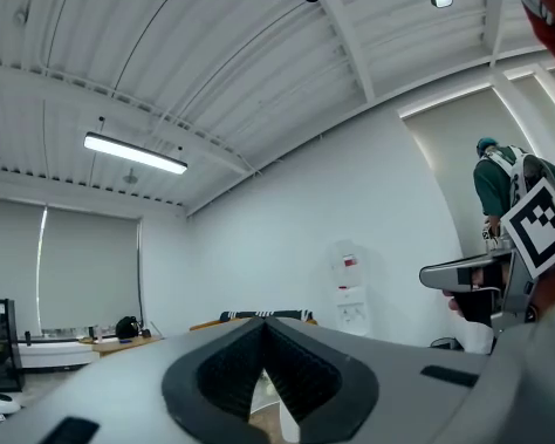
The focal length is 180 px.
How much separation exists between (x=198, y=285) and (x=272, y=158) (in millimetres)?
2712

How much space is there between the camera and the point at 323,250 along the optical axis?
1.977 metres

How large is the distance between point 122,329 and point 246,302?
5.920ft

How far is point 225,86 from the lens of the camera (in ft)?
4.887

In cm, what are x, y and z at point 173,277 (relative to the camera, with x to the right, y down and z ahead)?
(-192.2, 102.5, 288.1)

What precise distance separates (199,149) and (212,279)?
220.1 cm

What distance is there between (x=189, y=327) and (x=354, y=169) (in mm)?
3739

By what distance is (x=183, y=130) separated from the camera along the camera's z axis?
1819 mm

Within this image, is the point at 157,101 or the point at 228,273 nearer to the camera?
the point at 157,101

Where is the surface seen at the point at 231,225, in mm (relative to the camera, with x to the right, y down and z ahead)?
(-778, 57, 2908)

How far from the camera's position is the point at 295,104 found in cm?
185.8

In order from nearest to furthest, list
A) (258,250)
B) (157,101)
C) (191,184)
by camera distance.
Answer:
(157,101) → (258,250) → (191,184)

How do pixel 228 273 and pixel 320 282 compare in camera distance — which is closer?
pixel 320 282

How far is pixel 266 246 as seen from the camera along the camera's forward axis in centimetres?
243.9

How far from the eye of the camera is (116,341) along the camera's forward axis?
1.338 m

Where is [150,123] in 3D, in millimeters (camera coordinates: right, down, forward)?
(-1388, -1123, 1551)

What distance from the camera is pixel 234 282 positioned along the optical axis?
8.719 feet

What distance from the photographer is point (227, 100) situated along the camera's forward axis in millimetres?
1657

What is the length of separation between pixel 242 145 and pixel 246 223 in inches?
45.86

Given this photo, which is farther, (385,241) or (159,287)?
(159,287)

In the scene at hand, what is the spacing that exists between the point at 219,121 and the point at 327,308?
8.259 feet

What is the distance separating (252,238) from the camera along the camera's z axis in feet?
8.561

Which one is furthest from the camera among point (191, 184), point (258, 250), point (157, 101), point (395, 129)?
point (191, 184)
